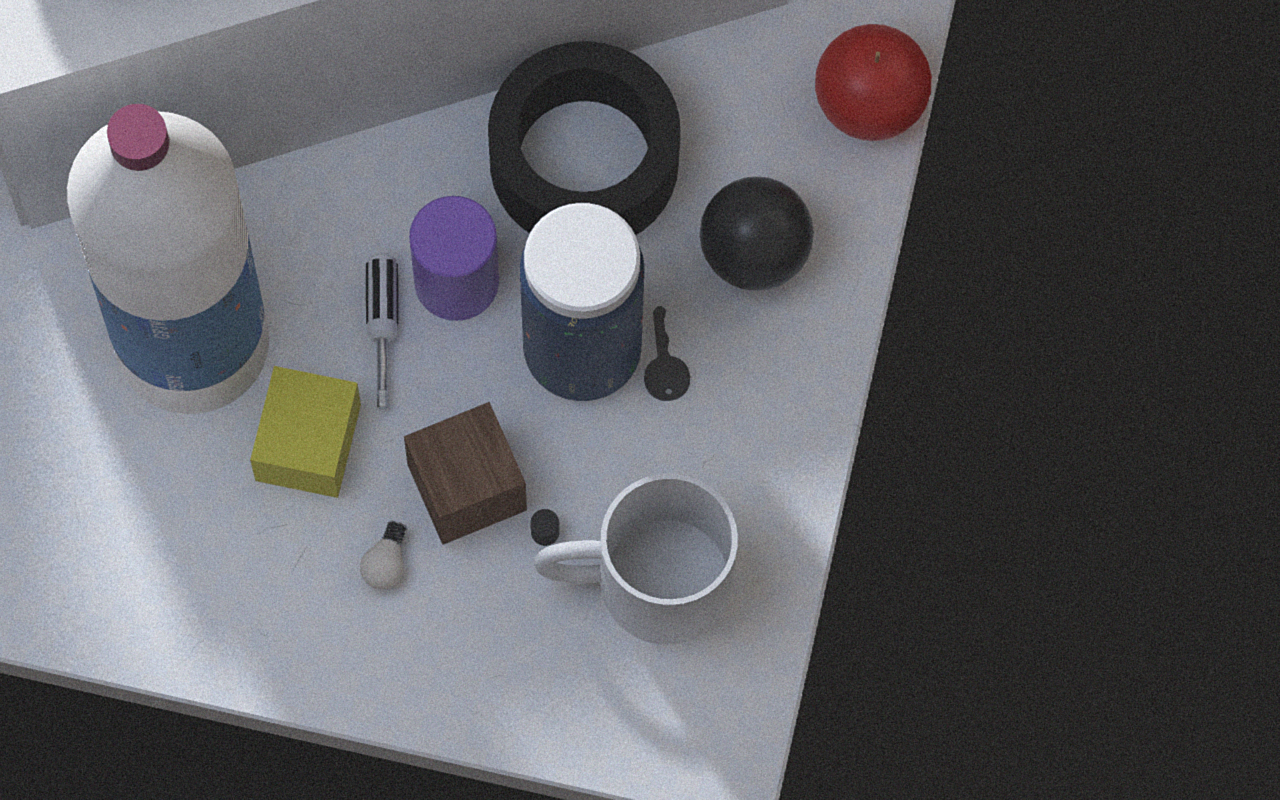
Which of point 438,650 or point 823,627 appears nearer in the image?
point 438,650

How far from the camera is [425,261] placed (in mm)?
2318

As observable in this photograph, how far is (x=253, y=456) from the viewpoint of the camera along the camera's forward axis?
2316 mm

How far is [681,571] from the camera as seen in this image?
2.334 metres

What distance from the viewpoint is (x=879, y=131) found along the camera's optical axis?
238.6 centimetres

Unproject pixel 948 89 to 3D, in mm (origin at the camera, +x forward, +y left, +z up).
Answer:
(3188, -236, 238)

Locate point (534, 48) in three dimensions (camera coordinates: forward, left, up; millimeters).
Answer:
(2392, 61, 202)

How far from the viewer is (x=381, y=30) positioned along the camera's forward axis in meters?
2.301

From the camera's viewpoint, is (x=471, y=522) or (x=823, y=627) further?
(x=823, y=627)

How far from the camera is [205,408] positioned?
2359mm

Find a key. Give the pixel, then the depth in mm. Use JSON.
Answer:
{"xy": [665, 366], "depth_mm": 2374}

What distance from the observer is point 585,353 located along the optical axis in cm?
228.7

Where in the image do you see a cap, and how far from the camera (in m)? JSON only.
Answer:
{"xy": [545, 527], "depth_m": 2.326}

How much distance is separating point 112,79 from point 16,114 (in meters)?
0.055

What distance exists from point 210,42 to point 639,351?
305 mm

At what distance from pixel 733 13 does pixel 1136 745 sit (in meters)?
0.813

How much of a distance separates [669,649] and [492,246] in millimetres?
246

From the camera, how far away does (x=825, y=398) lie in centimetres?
237.2
